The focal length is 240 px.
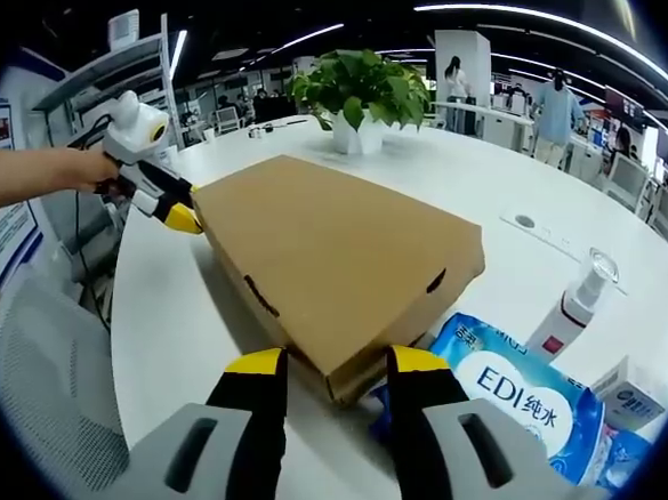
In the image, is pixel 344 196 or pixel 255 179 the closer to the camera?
pixel 344 196

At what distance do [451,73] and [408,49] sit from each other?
5.945 feet

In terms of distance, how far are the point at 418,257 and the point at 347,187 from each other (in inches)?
4.41

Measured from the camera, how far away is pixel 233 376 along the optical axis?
8.0 centimetres

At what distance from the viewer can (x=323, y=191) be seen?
0.221m

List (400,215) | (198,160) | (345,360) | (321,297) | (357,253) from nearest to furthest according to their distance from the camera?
(345,360) → (321,297) → (357,253) → (400,215) → (198,160)

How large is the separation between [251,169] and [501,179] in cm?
52.8

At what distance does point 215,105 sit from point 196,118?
0.800 meters

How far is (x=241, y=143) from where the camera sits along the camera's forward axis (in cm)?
94.3

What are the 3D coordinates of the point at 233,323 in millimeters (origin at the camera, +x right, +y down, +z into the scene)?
(-101, 74, 219)

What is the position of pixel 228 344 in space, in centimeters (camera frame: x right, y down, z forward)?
(-10.0, 9.0, 20.1)

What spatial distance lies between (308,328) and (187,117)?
21.263 ft

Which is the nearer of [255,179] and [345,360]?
[345,360]

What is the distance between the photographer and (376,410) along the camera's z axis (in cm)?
14.7

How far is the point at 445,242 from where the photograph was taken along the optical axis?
14.4 centimetres

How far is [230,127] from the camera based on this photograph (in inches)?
162.97

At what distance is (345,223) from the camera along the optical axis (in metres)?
0.174

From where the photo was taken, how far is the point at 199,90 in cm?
465.3

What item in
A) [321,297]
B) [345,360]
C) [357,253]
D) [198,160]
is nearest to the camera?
[345,360]

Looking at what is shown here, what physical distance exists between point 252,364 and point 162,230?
443 millimetres

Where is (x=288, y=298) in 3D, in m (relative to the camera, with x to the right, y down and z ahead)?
(-0.024, 0.026, 0.125)

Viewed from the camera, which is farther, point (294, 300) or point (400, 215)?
point (400, 215)

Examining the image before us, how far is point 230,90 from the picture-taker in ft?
16.599
